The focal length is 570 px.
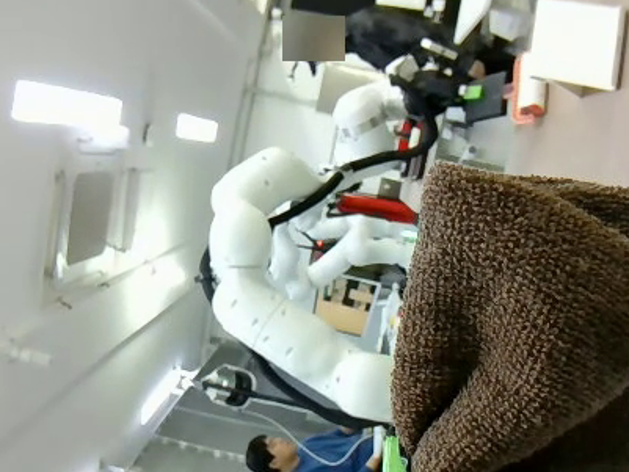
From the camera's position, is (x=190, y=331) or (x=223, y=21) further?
(x=190, y=331)

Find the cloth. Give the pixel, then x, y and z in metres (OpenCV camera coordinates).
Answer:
(559, 336), at (0.043, 0.017, 0.093)

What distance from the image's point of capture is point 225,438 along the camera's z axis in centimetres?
471.6

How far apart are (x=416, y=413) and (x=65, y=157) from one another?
2995 millimetres

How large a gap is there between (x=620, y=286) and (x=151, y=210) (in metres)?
4.173

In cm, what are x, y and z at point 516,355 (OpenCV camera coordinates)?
(3.7, 2.1, 9.7)

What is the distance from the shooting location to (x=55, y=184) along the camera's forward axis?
8.939 ft

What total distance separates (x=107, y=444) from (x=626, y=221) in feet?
14.346

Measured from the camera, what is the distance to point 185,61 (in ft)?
13.526

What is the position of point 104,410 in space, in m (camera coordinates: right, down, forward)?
(-1.506, 1.212, 3.760)

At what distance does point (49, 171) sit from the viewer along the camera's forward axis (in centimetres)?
263.8

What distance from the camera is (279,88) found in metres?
5.922

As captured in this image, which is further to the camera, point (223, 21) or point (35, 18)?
point (223, 21)

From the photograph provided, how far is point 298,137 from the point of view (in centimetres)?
598.6

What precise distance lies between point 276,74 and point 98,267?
327.8cm

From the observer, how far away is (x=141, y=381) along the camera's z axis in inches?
174.79

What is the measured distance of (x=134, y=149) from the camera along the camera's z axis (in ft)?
11.714

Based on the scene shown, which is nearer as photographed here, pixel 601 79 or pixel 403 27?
pixel 601 79
